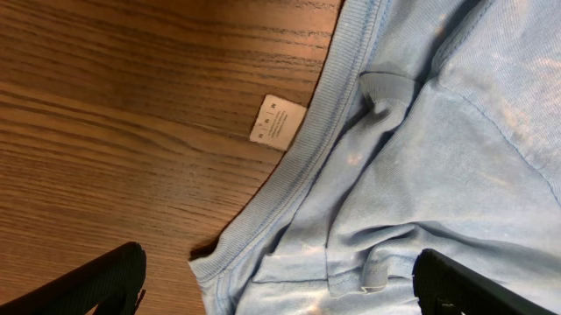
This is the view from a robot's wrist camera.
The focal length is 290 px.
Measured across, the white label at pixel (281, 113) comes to 2 centimeters.
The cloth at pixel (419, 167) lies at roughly 17 centimeters from the camera.
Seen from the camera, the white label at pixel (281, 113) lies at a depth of 15 centimeters.
